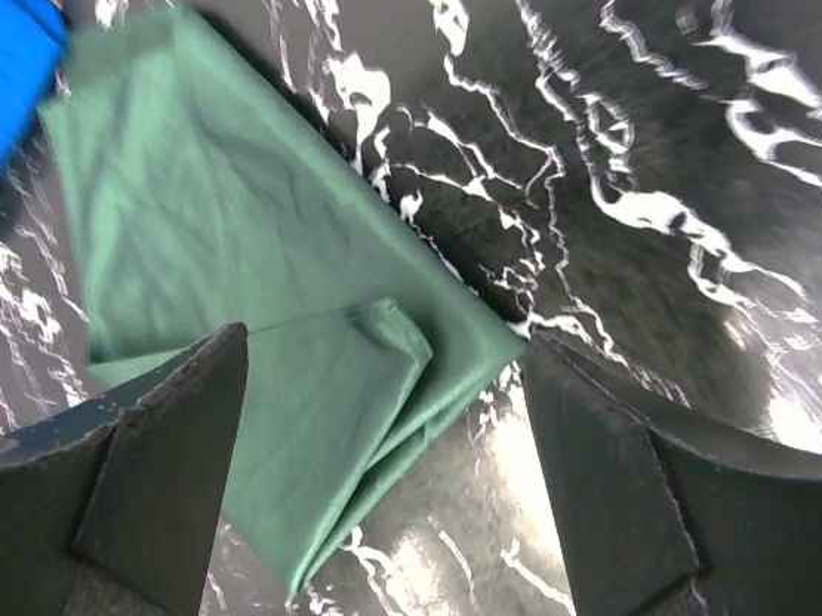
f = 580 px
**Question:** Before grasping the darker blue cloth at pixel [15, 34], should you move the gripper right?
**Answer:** no

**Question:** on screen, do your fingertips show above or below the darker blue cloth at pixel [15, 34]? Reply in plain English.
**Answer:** The fingertips appear below the darker blue cloth at pixel [15, 34] in the image.

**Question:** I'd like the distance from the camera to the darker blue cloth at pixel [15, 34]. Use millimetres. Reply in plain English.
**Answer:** About 368 mm.

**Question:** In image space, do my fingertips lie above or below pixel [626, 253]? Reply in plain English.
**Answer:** The fingertips appear below pixel [626, 253] in the camera image.

